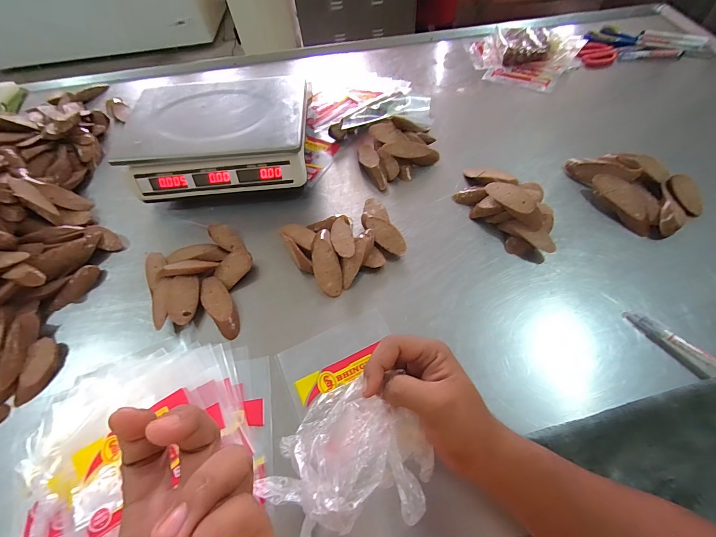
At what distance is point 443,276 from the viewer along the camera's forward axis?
0.49 meters

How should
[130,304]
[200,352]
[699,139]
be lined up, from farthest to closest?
1. [699,139]
2. [130,304]
3. [200,352]

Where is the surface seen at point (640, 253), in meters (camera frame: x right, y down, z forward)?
(0.427, -0.022, 0.498)

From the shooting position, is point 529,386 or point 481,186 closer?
point 529,386

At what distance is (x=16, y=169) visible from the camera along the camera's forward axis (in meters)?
0.62

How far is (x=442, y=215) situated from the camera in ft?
1.83

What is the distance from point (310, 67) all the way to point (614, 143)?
1.08m

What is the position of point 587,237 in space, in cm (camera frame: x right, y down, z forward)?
(35.4, -4.8, 50.9)

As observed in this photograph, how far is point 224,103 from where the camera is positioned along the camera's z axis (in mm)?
623

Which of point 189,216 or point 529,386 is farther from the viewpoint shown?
point 189,216

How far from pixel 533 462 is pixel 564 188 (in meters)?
0.47

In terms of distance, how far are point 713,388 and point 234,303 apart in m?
0.61

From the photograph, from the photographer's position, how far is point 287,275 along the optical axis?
529mm

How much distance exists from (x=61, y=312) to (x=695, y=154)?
1.47 m

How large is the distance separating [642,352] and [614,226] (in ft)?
0.68

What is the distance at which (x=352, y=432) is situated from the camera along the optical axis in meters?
0.28

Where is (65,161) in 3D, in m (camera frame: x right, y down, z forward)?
(-0.612, -0.224, 0.693)

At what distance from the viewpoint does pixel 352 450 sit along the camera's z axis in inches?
10.41

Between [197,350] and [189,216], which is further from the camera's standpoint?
[189,216]

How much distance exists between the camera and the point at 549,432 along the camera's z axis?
0.36m

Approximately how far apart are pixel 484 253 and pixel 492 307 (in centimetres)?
9.3

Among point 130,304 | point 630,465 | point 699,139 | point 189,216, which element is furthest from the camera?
point 699,139

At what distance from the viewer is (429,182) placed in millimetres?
616
